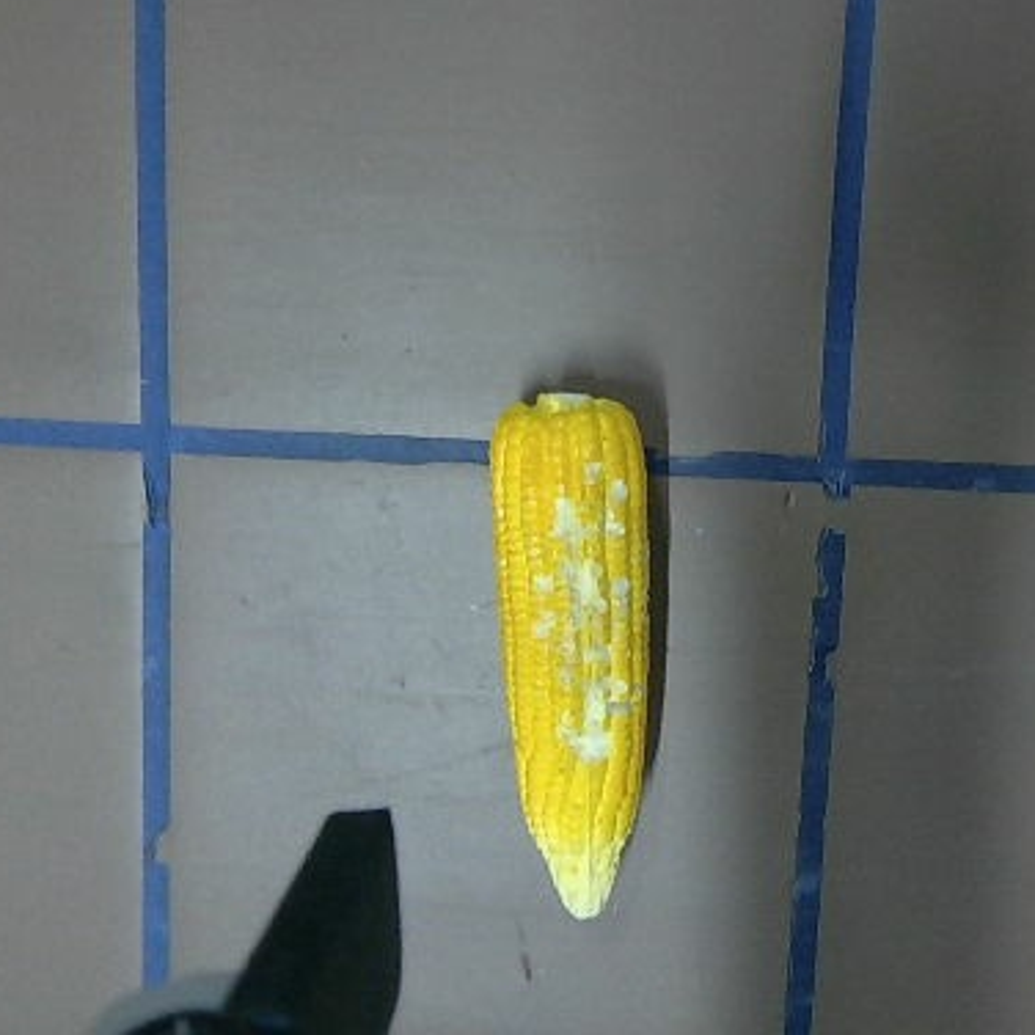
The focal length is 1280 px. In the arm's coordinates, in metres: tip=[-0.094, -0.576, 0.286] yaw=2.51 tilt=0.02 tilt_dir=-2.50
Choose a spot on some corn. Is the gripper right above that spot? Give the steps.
Corn: at (568, 455)
Going straight down, the gripper lands at: (712, 468)
Gap right in the image ≈ -0.046 m
Gap up in the image ≈ 0.012 m
Image right, in the arm's axes = (cos(yaw), sin(yaw)) = (cos(2.51), sin(2.51)) = (-0.807, 0.590)
Image up, in the arm's axes = (-sin(yaw), cos(yaw)) = (-0.590, -0.807)
Move = gap right × image right + gap up × image up = -0.046 × (-0.807, 0.590) + 0.012 × (-0.590, -0.807) = (0.030, -0.037) m
Goal = tip + move = (-0.094, -0.576) + (0.030, -0.037) = (-0.064, -0.613) m
Distance to move = √(0.030² + (-0.037)²) = 0.048 m
Lined up (within 0.02 m)? 0.048 ≥ 0.02, so no
